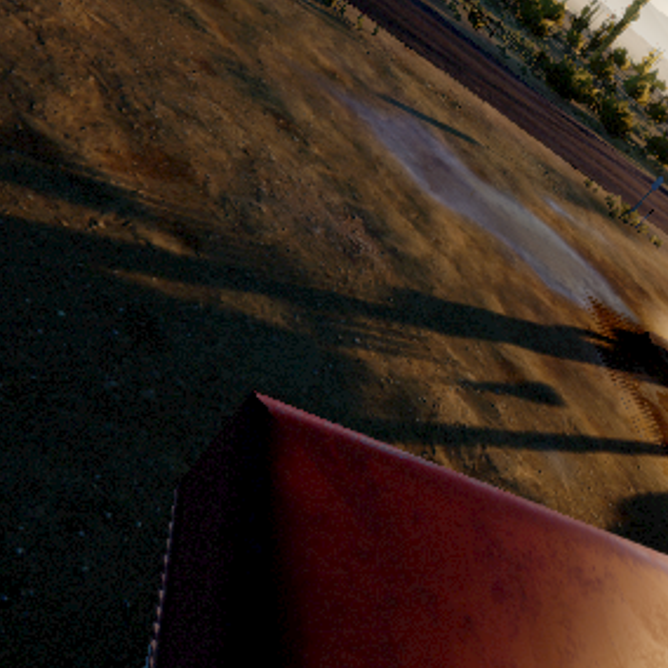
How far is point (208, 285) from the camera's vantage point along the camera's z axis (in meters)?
8.97

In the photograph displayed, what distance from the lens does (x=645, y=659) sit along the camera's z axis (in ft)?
2.96

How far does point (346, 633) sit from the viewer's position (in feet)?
2.25

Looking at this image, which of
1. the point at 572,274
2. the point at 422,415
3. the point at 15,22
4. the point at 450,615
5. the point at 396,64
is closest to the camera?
the point at 450,615

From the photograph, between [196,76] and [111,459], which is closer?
[111,459]

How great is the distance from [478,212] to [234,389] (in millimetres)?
9937

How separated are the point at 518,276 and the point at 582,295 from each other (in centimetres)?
260

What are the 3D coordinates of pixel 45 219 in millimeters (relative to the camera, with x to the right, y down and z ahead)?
(-2839, -1173, 8302)

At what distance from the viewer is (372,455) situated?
0.89 m

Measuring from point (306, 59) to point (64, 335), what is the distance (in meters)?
11.3

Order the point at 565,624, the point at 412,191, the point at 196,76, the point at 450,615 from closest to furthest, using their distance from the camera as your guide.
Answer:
the point at 450,615, the point at 565,624, the point at 196,76, the point at 412,191

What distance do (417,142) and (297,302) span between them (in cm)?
886

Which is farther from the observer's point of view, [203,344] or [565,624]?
[203,344]

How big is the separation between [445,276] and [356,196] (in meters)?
2.07

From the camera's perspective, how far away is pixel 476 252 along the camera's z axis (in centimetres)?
1454

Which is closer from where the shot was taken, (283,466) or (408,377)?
(283,466)

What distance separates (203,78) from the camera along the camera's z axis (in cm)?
1293

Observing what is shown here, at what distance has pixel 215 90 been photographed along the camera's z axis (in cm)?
1286

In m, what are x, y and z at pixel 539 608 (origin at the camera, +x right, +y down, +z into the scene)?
(0.25, 0.32, 0.86)

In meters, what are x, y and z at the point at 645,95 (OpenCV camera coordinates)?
(25.26, -19.45, 57.45)

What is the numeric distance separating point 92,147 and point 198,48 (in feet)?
16.3

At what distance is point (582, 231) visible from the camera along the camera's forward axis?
67.0 ft

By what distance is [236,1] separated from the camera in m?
16.6
